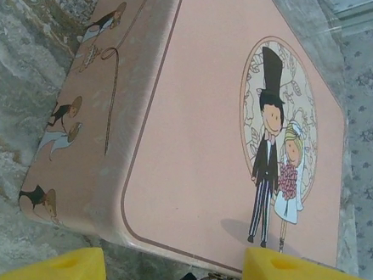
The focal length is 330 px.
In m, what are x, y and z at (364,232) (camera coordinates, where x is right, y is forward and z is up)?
(0.357, 0.683, -0.187)

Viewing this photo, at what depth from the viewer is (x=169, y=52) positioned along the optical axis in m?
0.144

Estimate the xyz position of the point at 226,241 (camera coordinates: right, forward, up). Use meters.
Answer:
(0.019, 0.163, -0.049)

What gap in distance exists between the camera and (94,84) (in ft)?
0.548

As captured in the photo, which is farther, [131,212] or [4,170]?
[4,170]

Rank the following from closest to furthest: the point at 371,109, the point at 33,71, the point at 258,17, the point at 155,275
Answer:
the point at 33,71, the point at 258,17, the point at 155,275, the point at 371,109

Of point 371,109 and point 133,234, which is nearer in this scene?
point 133,234

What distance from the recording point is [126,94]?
0.460 ft

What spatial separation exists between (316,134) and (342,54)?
0.465 metres

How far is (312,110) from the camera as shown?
0.877 ft

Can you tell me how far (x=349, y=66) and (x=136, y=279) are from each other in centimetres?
67.1

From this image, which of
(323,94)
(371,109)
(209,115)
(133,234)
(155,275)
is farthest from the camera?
(371,109)

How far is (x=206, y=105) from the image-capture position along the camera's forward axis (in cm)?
16.1

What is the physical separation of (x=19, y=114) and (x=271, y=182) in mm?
150

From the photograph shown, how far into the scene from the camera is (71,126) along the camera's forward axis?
0.164 meters

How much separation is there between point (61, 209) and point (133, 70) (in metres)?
0.067

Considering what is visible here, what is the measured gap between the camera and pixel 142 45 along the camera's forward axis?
148 mm

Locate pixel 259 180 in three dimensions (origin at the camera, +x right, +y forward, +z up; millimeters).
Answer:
(42, 194, -23)

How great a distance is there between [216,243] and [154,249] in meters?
0.041

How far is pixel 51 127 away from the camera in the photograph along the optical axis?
180 millimetres

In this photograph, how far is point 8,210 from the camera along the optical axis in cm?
16.6

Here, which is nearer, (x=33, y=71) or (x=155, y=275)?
(x=33, y=71)

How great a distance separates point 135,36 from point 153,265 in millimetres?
164
